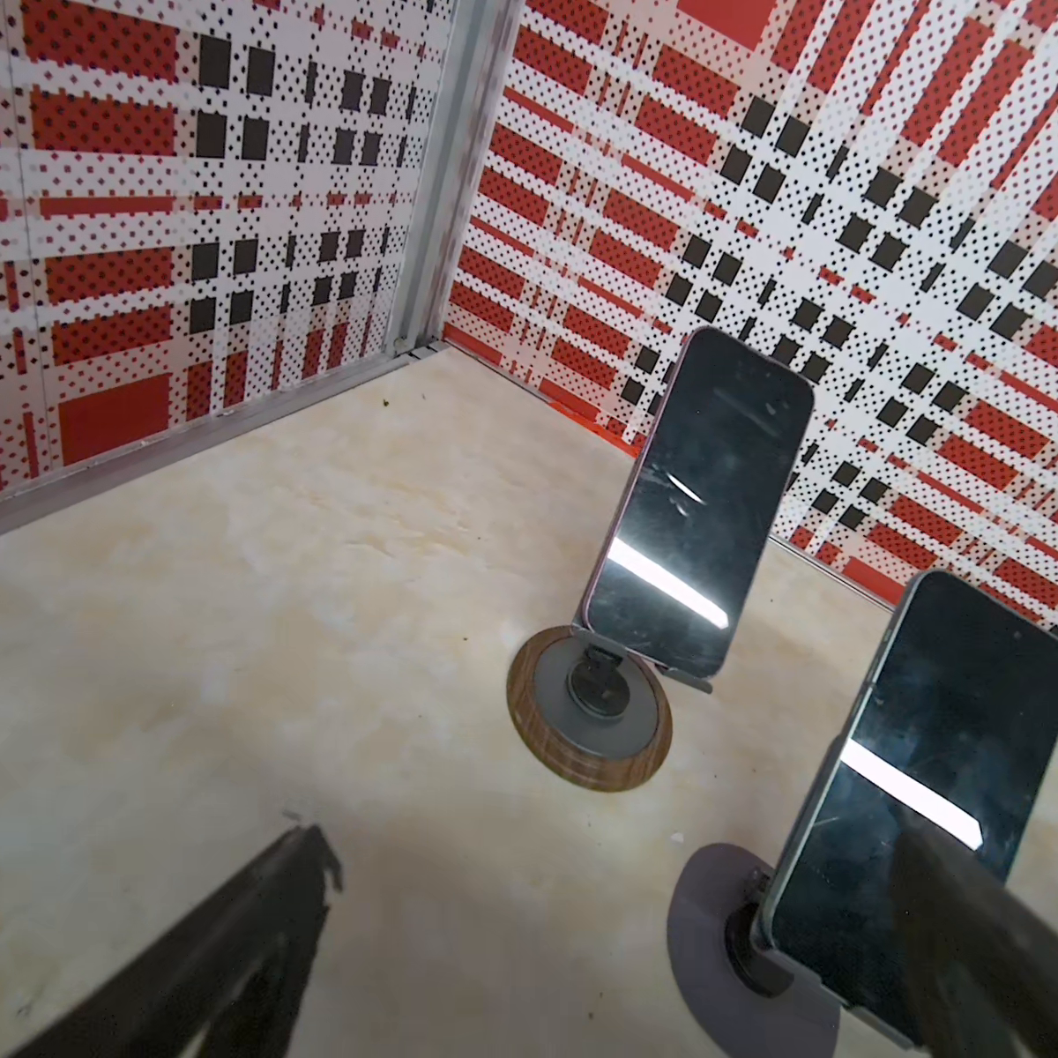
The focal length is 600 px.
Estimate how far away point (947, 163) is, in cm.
44.5
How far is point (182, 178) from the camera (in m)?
0.33
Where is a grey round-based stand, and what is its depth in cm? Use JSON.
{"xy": [763, 1011], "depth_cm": 24.3}
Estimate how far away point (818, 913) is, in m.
0.21
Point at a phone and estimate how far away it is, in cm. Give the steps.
Position in the image: (940, 755)
Endpoints: (832, 991), (1014, 613)
Size in the image = √((1014 − 832)² + (991 − 613)²) = 420 px
True size ≈ 14.5 cm
Distance = focal length × true size / size in the image = 600 × 14.5 / 420 = 20.7 cm
